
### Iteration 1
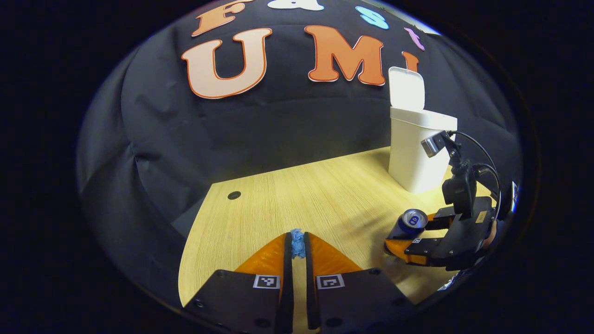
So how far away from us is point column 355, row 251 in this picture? 25.2 centimetres

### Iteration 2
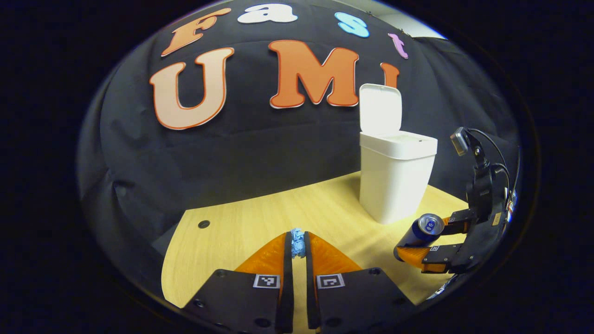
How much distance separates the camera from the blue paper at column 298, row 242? 11.7 centimetres

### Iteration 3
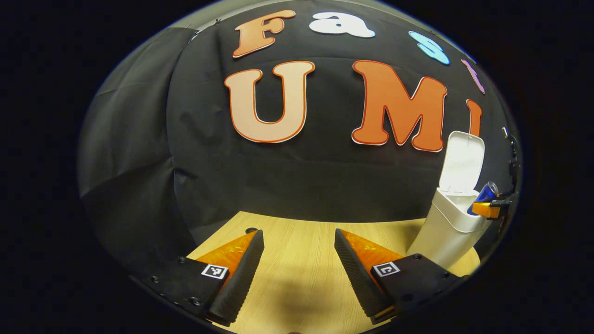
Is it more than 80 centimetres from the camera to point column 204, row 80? nope
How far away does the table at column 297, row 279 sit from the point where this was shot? 29.9 centimetres
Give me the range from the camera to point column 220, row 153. 51.1 centimetres
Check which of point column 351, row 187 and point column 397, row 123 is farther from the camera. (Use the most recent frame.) point column 351, row 187
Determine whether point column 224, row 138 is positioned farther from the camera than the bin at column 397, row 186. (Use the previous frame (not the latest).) yep
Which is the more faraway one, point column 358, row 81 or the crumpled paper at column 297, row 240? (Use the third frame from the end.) point column 358, row 81
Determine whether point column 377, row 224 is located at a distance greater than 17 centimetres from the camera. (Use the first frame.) yep
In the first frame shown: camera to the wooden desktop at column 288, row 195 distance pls 46.2 centimetres
